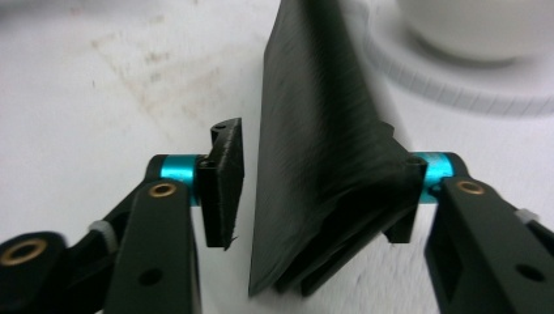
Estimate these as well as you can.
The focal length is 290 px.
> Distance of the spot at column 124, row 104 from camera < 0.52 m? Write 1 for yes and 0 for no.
1
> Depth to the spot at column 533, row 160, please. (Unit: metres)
0.161
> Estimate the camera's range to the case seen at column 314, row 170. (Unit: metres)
0.078
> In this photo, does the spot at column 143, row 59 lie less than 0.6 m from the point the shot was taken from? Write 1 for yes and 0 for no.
1
